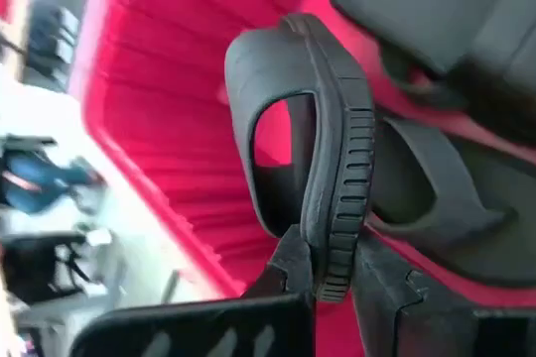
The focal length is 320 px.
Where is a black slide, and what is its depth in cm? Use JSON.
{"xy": [480, 209], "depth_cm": 24.0}
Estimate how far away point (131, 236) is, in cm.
269.5
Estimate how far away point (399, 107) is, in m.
0.307
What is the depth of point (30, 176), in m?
2.609
